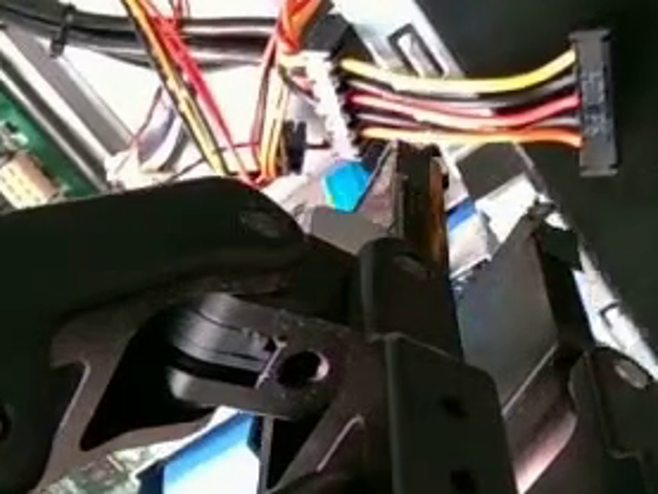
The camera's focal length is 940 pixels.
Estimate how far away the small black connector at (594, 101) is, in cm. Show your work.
Actual span ≈ 2.4 cm
Endpoints: (590, 29), (600, 174)
Apparent span = √((600 − 590)² + (174 − 29)²) = 145 px
Distance = focal length × actual span ÷ apparent span = 940 × 2.4 ÷ 145 = 15.6 cm
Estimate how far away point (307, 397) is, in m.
0.11
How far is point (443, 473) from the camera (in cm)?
8.3
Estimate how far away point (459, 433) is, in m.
0.09
